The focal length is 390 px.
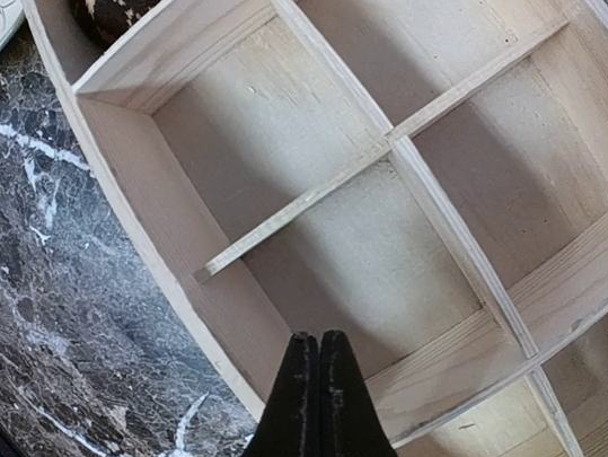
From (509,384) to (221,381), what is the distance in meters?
0.125

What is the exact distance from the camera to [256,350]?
124mm

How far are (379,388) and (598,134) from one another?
134 millimetres

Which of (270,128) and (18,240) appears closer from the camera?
(270,128)

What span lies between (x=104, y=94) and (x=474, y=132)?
14.1 cm

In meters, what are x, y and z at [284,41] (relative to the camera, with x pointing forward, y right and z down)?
(0.147, -0.008, -0.077)

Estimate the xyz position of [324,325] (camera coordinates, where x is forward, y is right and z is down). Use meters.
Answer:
(0.156, 0.008, 0.040)

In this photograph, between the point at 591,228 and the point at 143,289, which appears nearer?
the point at 591,228

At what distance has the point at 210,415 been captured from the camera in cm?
17.1

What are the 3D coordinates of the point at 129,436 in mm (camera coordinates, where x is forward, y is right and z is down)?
(184, -100, 119)

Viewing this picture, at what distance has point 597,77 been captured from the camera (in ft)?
0.316

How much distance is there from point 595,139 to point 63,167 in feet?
0.817

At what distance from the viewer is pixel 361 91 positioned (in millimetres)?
107

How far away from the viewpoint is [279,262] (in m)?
0.157

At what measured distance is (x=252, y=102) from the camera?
15.2 cm

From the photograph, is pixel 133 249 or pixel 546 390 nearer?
pixel 546 390

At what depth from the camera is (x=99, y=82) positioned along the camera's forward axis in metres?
0.115

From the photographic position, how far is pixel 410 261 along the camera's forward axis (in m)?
0.147

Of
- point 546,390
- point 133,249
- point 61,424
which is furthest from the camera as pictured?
point 61,424

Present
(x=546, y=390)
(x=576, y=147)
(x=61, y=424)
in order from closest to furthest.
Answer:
1. (x=546, y=390)
2. (x=576, y=147)
3. (x=61, y=424)

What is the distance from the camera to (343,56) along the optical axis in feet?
0.471

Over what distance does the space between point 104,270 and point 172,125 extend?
79 millimetres

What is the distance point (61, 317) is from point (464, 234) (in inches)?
8.04
